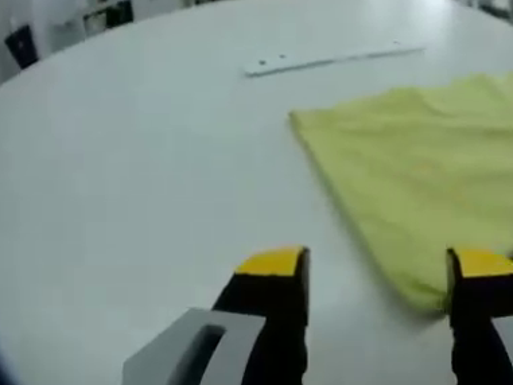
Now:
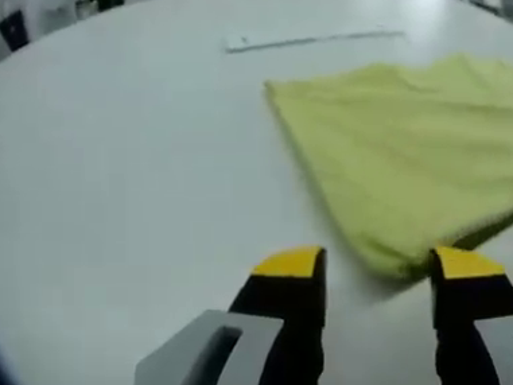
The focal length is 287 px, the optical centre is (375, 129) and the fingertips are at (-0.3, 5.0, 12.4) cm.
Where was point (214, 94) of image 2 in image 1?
[238, 126]
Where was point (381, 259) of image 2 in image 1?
[420, 296]
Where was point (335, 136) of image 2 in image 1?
[366, 170]
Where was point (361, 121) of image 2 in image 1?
[389, 153]
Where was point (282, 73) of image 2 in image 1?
[303, 100]
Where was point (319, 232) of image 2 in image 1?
[359, 271]
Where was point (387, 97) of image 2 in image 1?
[412, 125]
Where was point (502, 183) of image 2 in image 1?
out of view
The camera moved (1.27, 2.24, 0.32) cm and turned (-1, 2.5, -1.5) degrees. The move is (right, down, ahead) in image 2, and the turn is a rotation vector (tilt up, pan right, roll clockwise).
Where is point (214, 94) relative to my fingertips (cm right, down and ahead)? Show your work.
Same point in image 1: (238, 126)
Lens distortion: too large to triangulate
Depth by eye: about 24.9 cm
Right of the camera: about -15.8 cm
Down from the camera: about -3.4 cm
From the fingertips = (right, down, depth) - fingertips = (-15.8, -3.4, 24.9) - (-0.3, 5.0, 12.4) = (-15.5, -8.4, 12.5) cm
Between the fingers? no
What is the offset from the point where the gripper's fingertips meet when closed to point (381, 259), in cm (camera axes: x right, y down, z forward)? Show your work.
Same point in image 1: (420, 296)
Lens distortion: too large to triangulate
Depth by eye: about 13.7 cm
Right of the camera: about 0.3 cm
Down from the camera: about 6.7 cm
From the fingertips = (right, down, depth) - fingertips = (0.3, 6.7, 13.7) - (-0.3, 5.0, 12.4) = (0.6, 1.7, 1.3) cm
Between the fingers? maybe
